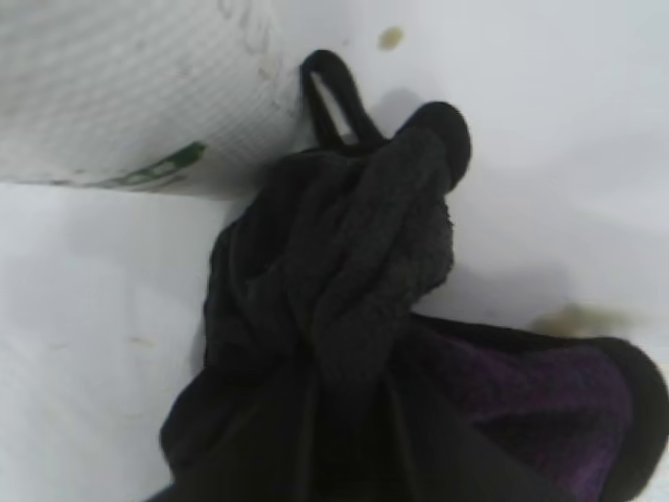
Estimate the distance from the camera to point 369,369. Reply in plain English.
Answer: The z-distance from the camera to point 369,369 is 99 millimetres.
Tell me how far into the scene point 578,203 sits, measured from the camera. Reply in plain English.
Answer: As far as I can tell, point 578,203 is 139 millimetres from the camera.
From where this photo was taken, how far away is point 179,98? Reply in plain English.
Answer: Measured from the camera, point 179,98 is 88 millimetres away.
